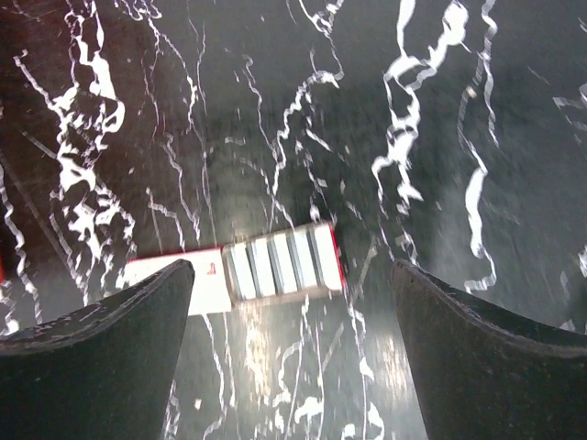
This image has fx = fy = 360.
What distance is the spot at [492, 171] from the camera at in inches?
7.9 inches.
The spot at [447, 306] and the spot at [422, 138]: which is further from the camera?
Looks like the spot at [422, 138].
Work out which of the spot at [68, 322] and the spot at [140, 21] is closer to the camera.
Closer: the spot at [68, 322]
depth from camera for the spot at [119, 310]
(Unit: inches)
Looks like 3.6 inches.
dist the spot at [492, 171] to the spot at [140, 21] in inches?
Straight line: 9.2 inches.
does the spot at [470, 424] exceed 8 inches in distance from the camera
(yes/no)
No
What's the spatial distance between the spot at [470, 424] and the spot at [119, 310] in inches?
Looks like 3.5 inches.
